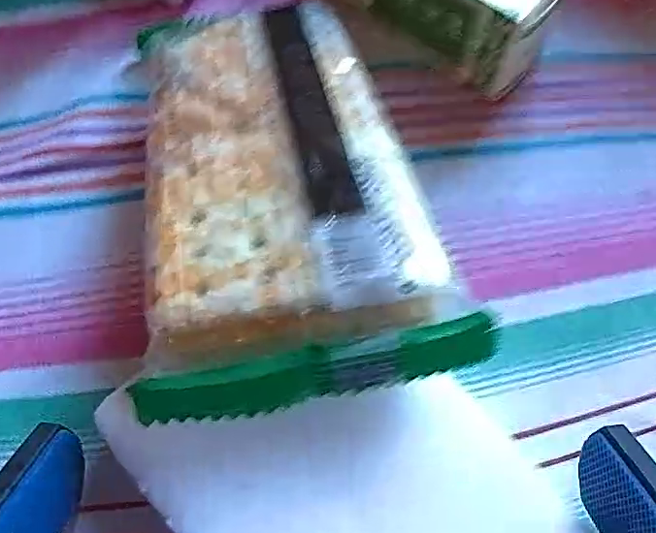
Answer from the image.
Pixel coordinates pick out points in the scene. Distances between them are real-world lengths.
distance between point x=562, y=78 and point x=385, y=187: 9.3 cm
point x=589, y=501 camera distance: 10.3 cm
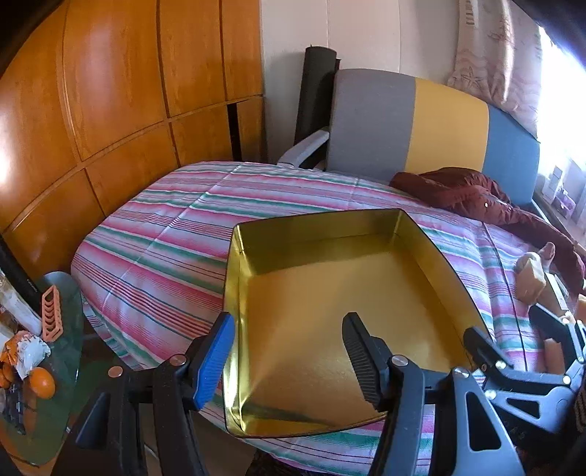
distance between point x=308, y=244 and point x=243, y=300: 13.6 cm
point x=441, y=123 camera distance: 67.9 cm
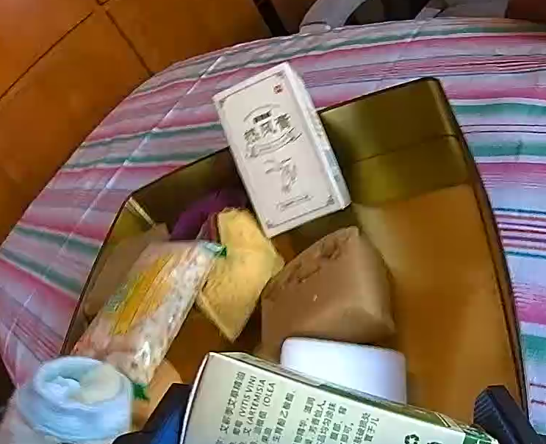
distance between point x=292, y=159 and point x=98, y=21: 81.0 cm
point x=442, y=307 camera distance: 21.9 cm
